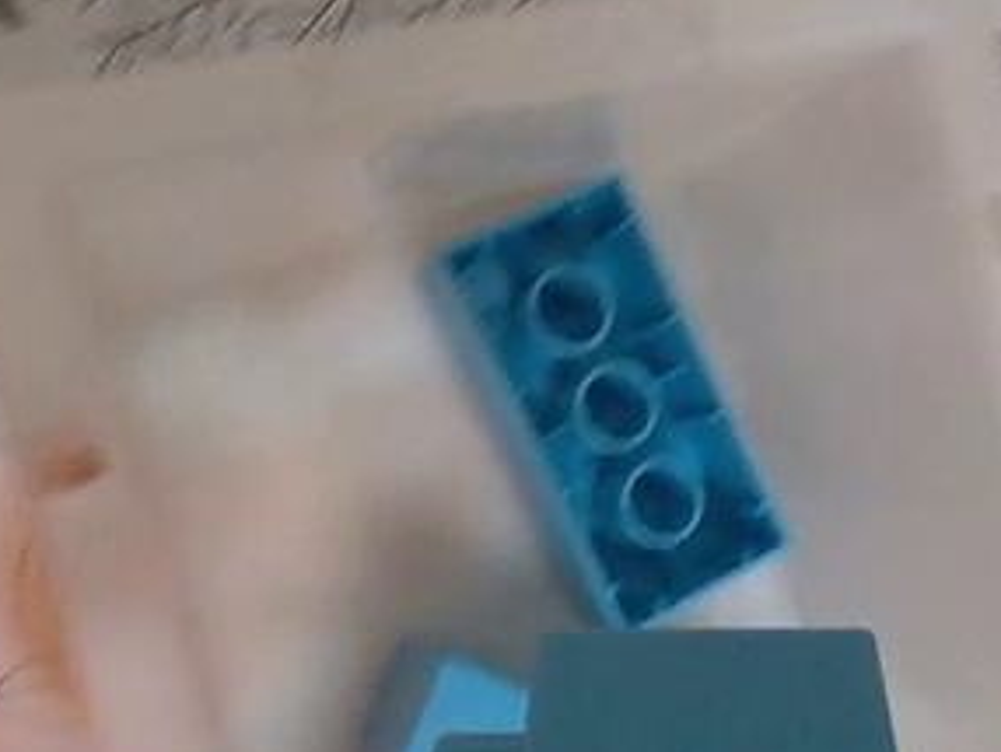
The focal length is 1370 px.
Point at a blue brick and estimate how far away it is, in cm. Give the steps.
Pixel: (656, 501)
Endpoints: (521, 218), (695, 592)
Span in the image = √((695 - 521)² + (592 - 218)²) = 412 px
True span ≈ 6.2 cm
Depth = focal length × true span / span in the image = 1370 × 6.2 / 412 = 20.6 cm
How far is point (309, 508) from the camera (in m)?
0.214
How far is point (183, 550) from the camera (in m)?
0.207
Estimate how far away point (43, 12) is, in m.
0.204
